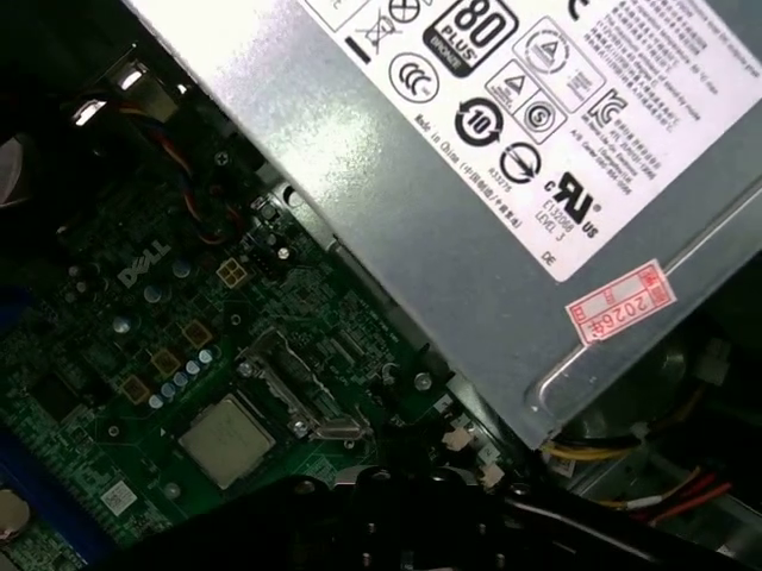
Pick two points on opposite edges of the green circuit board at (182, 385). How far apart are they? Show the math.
True span: about 15.8 cm
Endpoints: (68, 489), (326, 255)
Apparent span = sqrt((326 - 68)^2 + (489 - 255)^2) = 348 px
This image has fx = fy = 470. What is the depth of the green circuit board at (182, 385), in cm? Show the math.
Distance = focal length * true span / apparent span = 470 * 15.8 / 348 = 21.3 cm
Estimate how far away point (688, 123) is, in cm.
6.7
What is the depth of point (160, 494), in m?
0.21
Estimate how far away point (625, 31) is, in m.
0.07
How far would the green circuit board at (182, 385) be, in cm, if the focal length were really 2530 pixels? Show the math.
Distance = focal length * true span / apparent span = 2530 * 15.8 / 348 = 114.9 cm
